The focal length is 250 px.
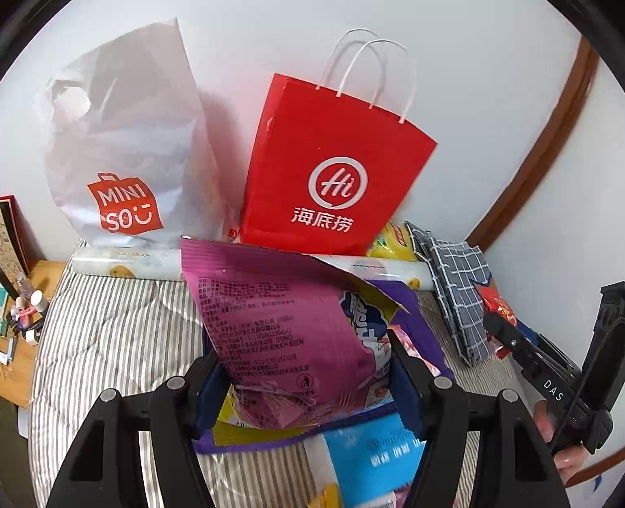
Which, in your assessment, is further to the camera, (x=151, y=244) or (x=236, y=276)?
(x=151, y=244)

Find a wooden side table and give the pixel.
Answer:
[11,378]

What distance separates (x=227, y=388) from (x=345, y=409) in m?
0.050

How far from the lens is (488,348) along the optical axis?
401 mm

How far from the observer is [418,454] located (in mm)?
182

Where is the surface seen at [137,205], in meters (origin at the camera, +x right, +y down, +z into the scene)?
(-0.208, -0.061, 0.240)

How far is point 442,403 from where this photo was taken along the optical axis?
5.9cm

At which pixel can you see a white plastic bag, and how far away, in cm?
[126,149], 17.9 cm

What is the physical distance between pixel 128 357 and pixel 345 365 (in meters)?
0.267

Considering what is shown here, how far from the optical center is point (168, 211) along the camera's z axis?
0.852 ft

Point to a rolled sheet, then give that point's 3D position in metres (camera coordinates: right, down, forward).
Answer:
(126, 263), at (-0.240, 0.008, 0.258)

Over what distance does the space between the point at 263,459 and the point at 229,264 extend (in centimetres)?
22.9

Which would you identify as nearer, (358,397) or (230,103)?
(358,397)

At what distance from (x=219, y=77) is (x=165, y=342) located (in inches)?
14.07

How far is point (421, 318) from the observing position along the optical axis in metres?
0.377

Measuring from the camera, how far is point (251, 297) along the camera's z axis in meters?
0.087

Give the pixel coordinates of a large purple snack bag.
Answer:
(280, 320)

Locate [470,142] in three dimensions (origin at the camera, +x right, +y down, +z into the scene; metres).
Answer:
(0.347, -0.252, 0.431)

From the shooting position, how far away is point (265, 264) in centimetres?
8.9

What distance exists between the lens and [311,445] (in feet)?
0.654
